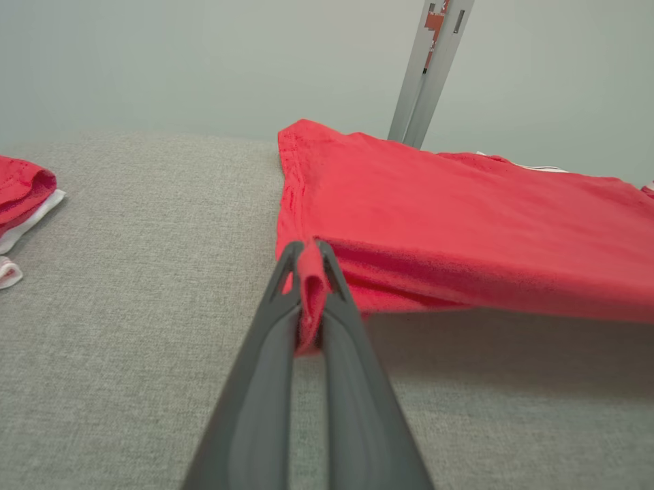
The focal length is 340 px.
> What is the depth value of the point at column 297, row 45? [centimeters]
55.0
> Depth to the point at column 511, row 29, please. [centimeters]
56.1
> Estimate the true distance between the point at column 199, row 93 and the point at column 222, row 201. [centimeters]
44.5
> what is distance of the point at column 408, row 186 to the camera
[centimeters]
25.2
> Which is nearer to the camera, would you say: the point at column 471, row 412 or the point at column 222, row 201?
point at column 471, row 412
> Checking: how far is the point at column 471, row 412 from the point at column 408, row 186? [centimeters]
15.2
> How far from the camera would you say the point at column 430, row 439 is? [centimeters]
14.8
